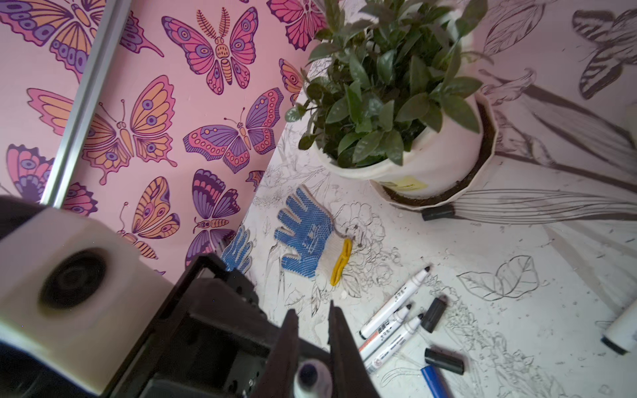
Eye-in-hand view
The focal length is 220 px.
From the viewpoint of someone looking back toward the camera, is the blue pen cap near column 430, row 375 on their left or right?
left

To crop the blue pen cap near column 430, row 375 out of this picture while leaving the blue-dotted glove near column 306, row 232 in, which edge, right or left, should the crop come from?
right

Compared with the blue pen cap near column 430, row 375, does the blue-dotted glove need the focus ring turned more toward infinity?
yes

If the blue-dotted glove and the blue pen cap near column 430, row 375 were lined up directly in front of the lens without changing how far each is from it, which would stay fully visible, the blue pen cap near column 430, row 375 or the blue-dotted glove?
the blue pen cap

